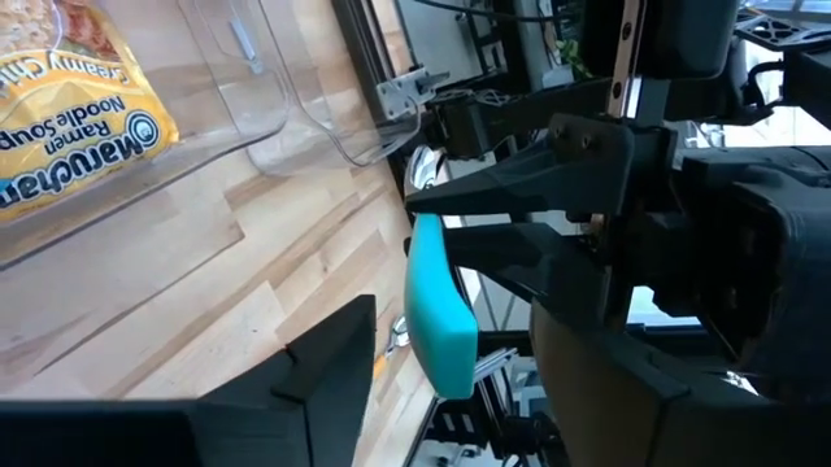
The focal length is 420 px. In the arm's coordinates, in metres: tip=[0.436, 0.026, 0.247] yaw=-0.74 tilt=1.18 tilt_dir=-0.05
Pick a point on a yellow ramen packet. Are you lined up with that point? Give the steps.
Yellow ramen packet: pixel (85, 118)
Where the gripper would land if it went straight down: (21, 335)
Error right in the picture: about -0.013 m, ignoring height (the point only appears right of the landing spot because of the viewpoint)
Error up in the picture: about 0.114 m
Picture right, in the arm's axes = (cos(yaw), sin(yaw)) = (cos(-0.74), sin(-0.74)) = (0.738, -0.674)
Picture up, in the arm's axes = (-sin(yaw), cos(yaw)) = (0.674, 0.738)
Move = error right * picture right + error up * picture up = -0.013 * (0.738, -0.674) + 0.114 * (0.674, 0.738) = (0.067, 0.093) m
New position = tip + move = (0.436, 0.026) + (0.067, 0.093) = (0.503, 0.119) m
Distance to move = sqrt(0.067^2 + 0.093^2) = 0.115 m
Lined up (within 0.02 m)? 0.115 >= 0.02, so no
